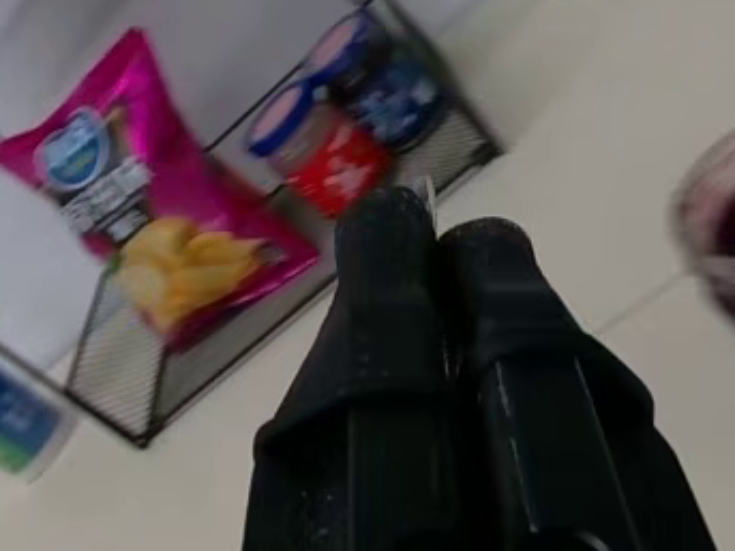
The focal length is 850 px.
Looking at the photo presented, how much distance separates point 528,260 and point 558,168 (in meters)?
0.34

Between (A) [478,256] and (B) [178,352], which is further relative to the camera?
(B) [178,352]

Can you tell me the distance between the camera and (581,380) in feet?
0.22

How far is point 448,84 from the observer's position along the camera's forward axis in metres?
0.56

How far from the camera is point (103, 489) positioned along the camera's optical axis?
21.69 inches

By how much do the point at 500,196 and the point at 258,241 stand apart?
0.539 feet

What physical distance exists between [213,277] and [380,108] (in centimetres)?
14.9

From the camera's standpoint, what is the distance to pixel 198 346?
0.58 m

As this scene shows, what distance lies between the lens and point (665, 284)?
31.6 centimetres

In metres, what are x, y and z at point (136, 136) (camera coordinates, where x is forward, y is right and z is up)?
(0.502, -0.140, 0.085)

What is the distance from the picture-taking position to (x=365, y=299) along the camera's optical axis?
0.255ft

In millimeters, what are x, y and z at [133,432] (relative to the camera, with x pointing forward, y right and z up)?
(567, -155, -103)

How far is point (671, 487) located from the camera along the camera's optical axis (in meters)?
0.07

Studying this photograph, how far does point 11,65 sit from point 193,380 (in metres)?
0.30

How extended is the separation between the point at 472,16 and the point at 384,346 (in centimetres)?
59.1

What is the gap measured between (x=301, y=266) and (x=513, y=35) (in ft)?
0.68

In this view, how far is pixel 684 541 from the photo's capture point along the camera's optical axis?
0.06 meters

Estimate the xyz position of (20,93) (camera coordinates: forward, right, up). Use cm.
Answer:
(64.7, -27.4, 14.4)

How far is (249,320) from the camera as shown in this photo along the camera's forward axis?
54.5cm
